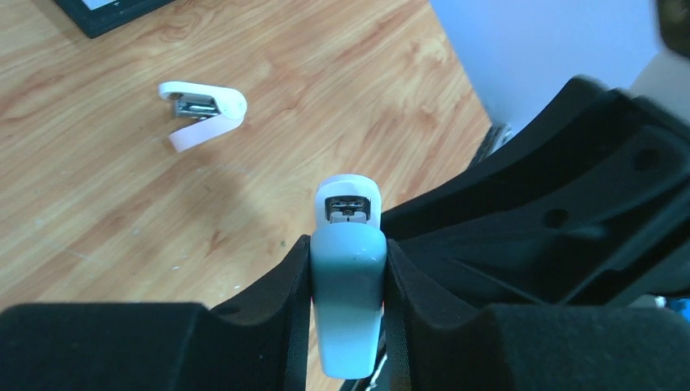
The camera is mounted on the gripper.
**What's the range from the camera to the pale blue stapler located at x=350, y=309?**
Approximately 13.1cm.

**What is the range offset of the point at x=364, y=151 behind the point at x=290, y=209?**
About 7.7cm.

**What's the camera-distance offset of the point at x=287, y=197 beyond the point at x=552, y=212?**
It's 22.4cm farther away.

